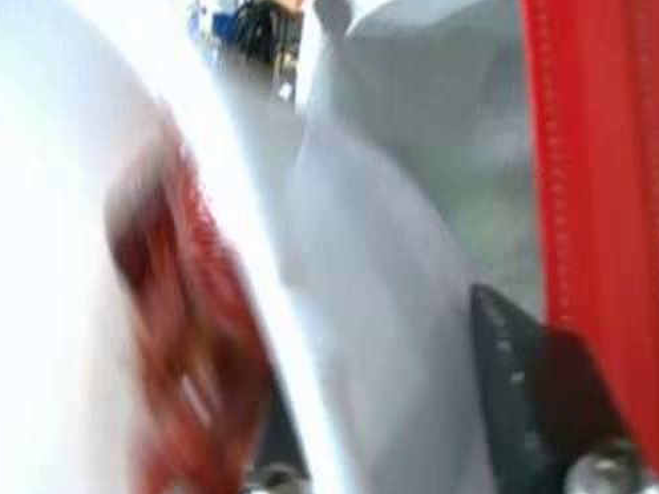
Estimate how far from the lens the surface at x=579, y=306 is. 148 millimeters
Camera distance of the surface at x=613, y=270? 152 millimeters
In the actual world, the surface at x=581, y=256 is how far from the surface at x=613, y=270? 9 millimeters
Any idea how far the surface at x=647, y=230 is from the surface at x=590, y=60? 35 millimeters
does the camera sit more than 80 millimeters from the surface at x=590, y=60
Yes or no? yes
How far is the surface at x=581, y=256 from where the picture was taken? 151 millimeters
